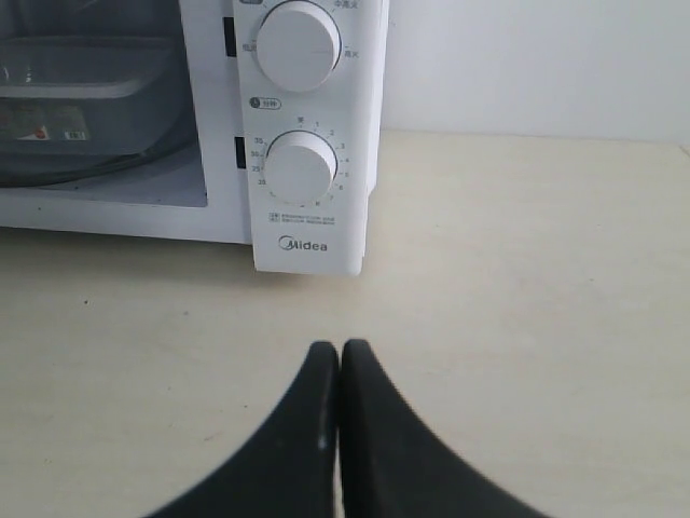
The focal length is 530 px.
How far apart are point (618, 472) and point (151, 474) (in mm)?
257

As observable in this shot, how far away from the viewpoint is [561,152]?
0.64m

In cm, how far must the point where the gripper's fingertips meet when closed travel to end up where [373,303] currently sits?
29.0

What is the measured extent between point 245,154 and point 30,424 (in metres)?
0.20

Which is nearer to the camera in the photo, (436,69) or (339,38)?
(339,38)

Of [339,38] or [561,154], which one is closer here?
[339,38]

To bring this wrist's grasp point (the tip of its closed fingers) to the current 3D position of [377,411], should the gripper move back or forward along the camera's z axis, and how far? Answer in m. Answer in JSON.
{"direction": "back", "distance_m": 0.035}

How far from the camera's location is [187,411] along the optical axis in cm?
32.4

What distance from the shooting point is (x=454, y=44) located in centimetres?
60.8

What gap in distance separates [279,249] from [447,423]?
16.7 cm

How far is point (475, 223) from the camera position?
50.5 centimetres

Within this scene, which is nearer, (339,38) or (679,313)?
(339,38)

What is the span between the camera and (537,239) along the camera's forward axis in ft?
1.60

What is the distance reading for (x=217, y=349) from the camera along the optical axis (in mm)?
366

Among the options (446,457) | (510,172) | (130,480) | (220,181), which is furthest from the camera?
(510,172)

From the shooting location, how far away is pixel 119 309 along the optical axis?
397 mm

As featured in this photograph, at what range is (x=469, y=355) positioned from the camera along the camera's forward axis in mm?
367

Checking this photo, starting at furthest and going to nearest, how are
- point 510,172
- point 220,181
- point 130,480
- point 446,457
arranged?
point 510,172
point 220,181
point 130,480
point 446,457

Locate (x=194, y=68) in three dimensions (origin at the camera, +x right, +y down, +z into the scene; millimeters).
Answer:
(-96, -108, 345)

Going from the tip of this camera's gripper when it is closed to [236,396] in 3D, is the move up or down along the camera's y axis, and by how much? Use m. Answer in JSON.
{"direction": "down", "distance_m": 0.068}

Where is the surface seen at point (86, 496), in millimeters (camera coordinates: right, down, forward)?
(-134, 136, 280)

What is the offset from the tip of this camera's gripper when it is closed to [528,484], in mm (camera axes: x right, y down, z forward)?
(101, 103, 171)

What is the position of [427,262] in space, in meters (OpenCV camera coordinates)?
(0.072, 0.023, 0.454)

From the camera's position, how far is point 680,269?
1.492 ft

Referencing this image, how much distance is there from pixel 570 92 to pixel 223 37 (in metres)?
0.46

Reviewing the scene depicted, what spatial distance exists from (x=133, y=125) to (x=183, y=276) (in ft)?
0.44

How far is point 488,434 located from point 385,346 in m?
0.09
